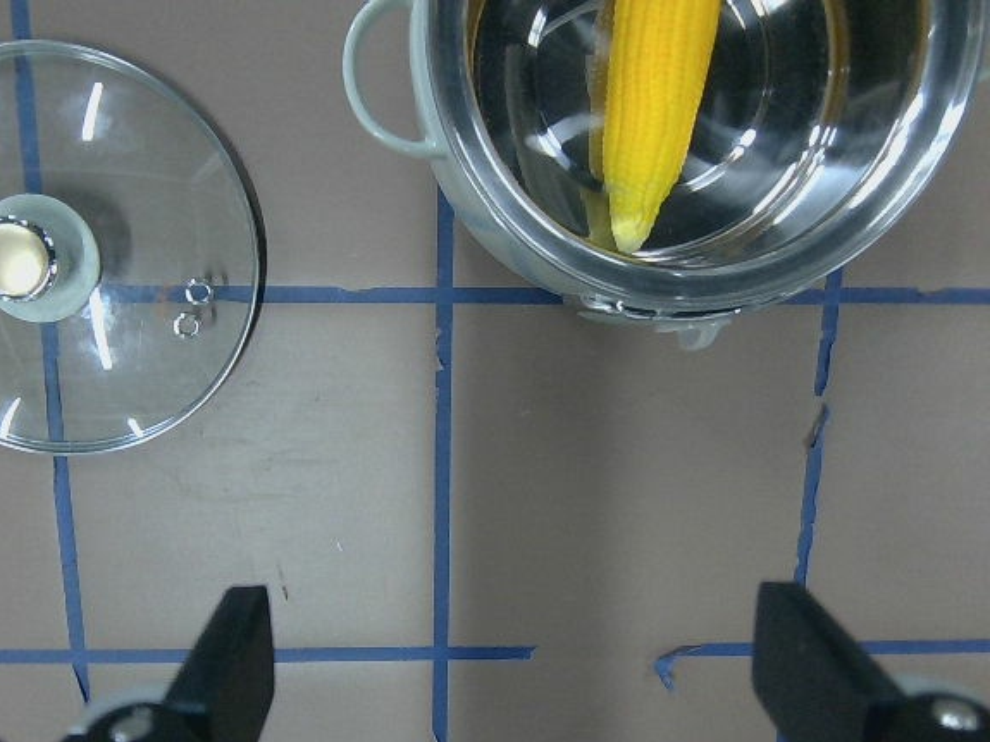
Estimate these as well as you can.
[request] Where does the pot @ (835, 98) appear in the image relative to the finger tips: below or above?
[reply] Above
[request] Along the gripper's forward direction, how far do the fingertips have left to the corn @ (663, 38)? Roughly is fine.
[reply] 10 in
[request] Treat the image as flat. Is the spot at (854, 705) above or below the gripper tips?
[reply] Below
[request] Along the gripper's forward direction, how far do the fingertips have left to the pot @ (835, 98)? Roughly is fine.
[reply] 11 in
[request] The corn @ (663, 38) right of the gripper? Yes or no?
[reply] Yes
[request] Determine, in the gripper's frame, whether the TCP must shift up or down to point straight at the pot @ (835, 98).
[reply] Up
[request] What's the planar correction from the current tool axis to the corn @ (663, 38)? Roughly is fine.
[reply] 3 in right / 6 in up
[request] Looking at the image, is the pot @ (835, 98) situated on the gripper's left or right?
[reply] Right
